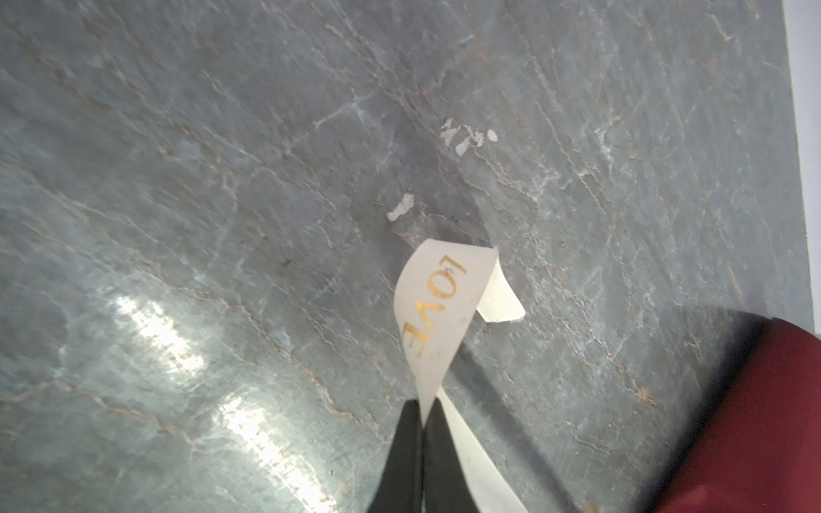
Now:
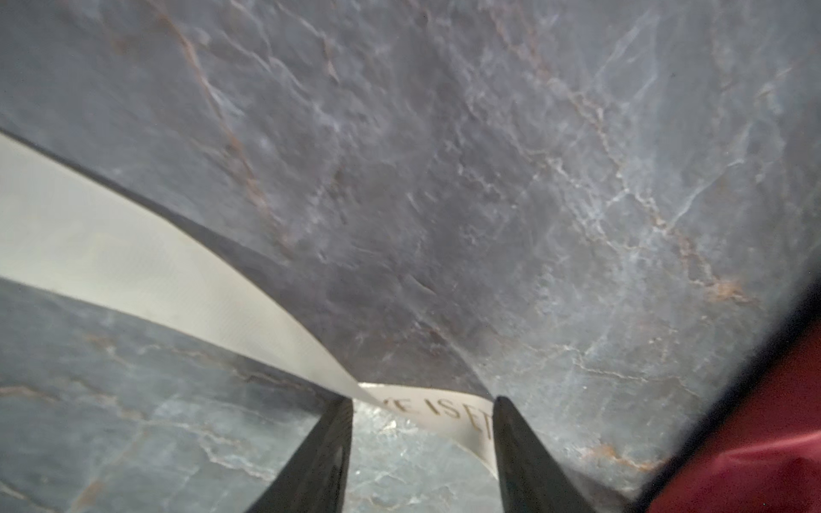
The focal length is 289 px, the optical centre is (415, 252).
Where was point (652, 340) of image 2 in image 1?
[610, 424]
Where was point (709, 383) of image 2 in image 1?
[644, 461]
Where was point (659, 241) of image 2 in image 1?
[609, 364]
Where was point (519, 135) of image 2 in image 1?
[552, 311]
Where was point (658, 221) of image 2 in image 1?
[608, 353]
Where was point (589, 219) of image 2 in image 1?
[578, 350]
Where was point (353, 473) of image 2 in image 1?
hidden
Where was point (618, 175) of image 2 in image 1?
[590, 330]
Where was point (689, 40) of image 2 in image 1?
[614, 276]
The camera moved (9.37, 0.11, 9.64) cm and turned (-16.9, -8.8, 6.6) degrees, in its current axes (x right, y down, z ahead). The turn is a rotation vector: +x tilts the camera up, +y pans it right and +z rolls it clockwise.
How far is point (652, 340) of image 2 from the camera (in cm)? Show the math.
In image 1: (610, 424)
Lens distortion: small, but non-square pixels can throw off triangulation
Depth by eye ≈ 14.0 cm
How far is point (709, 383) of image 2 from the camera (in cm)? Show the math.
In image 1: (644, 461)
Lens distortion: small, but non-square pixels can throw off triangulation
Depth by eye ≈ 17.0 cm
